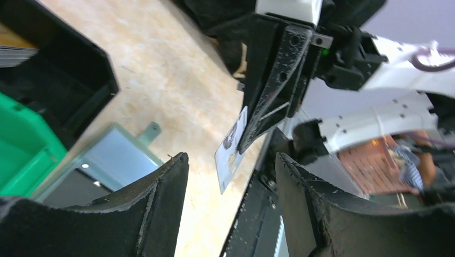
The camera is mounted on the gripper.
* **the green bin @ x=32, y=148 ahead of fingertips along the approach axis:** 6.7 cm
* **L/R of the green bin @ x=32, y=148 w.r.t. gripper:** Left
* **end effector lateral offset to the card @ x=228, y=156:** 0.3 cm to the left
